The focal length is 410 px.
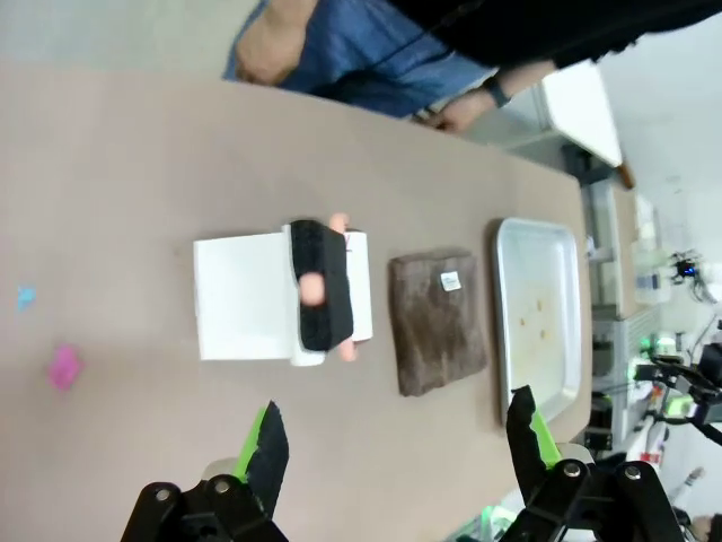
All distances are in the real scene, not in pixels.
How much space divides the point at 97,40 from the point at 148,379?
1261 mm

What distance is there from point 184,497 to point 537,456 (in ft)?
0.300

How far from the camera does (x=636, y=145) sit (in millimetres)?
2885

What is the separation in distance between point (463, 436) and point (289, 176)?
0.421 metres

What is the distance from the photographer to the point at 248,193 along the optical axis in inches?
14.74

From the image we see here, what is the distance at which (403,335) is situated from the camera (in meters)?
0.470

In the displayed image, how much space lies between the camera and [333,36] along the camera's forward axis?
0.488 m

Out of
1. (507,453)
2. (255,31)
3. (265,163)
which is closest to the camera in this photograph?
(265,163)

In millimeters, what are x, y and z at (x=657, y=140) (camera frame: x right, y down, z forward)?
(2529, -1169, 2715)

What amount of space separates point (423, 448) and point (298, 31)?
1.812 feet

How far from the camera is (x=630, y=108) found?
2756 mm

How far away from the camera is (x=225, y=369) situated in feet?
1.143

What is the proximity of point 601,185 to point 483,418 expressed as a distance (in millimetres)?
3171

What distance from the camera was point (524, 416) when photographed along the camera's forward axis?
0.365ft

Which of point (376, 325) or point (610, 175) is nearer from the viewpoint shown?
point (376, 325)

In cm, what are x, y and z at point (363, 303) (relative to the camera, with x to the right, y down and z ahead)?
(0.2, 2.4, 38.2)

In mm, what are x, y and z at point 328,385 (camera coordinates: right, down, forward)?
(-34, 112, 415)

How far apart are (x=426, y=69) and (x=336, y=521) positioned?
59.0cm

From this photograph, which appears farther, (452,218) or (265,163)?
(452,218)

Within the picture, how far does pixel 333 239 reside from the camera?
280 mm

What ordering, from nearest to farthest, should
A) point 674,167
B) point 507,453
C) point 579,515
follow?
point 579,515 → point 507,453 → point 674,167

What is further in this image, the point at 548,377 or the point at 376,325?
the point at 548,377

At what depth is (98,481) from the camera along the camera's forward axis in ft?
0.866
